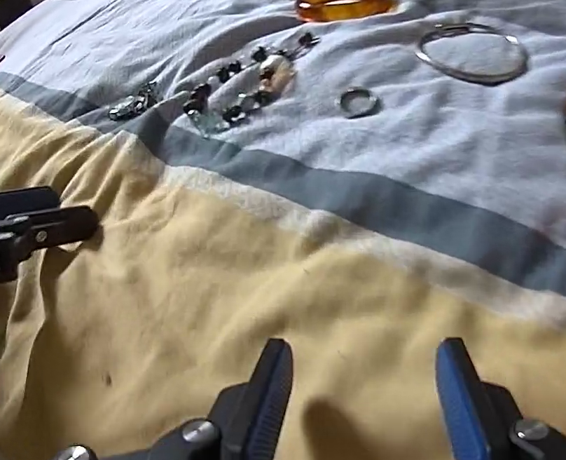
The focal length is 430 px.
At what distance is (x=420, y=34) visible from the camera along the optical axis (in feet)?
0.825

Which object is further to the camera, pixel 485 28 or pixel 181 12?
pixel 181 12

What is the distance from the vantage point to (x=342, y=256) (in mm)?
163

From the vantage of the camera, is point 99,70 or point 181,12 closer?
point 99,70

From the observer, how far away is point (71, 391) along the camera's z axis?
144 mm

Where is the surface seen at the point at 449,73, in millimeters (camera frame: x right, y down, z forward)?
(91, -90, 219)

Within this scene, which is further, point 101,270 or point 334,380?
point 101,270

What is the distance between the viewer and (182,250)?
0.606 feet

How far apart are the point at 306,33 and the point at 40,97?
252mm

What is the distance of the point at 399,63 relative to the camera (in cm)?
23.2

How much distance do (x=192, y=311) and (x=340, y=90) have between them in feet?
0.467

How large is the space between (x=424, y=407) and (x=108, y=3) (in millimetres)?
552

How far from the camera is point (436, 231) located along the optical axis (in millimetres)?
157

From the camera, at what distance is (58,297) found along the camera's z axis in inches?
6.96

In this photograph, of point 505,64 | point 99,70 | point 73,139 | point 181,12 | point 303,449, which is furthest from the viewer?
point 181,12

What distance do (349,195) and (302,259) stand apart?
36 mm

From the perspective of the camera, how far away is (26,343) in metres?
0.177

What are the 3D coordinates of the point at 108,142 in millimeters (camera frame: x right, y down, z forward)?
(-112, -54, 253)

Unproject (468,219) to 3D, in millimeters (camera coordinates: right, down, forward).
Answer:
(72, -4, 156)

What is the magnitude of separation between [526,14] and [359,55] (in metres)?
0.136

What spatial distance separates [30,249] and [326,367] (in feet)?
0.474

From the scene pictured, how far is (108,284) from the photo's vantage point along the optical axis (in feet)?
0.580

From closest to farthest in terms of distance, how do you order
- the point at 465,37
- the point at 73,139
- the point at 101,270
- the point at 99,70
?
the point at 101,270, the point at 465,37, the point at 73,139, the point at 99,70
